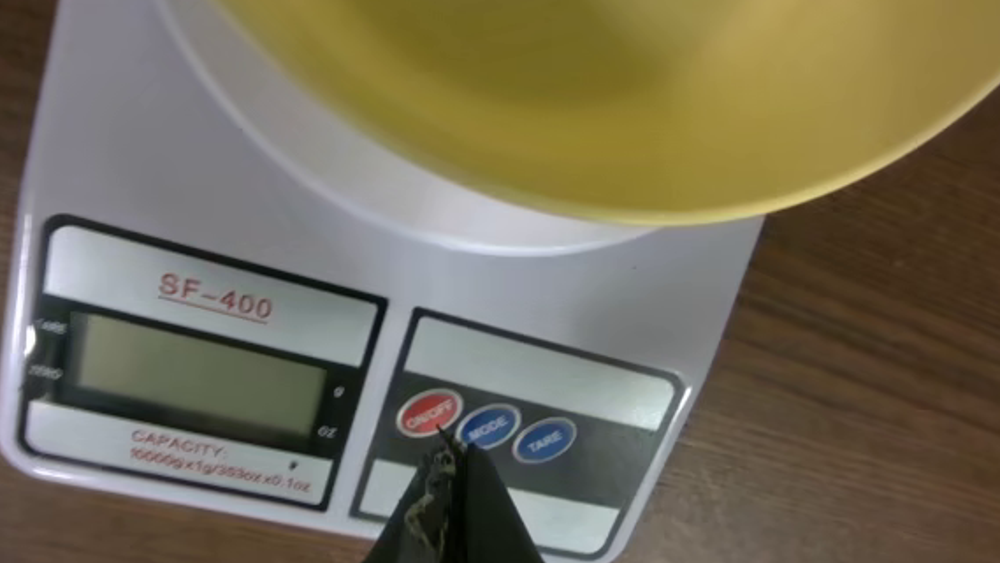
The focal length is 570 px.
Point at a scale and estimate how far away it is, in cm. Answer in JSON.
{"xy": [253, 338], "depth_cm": 12.2}
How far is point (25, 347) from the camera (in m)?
0.12
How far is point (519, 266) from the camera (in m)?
0.12
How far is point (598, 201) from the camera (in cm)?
6.8
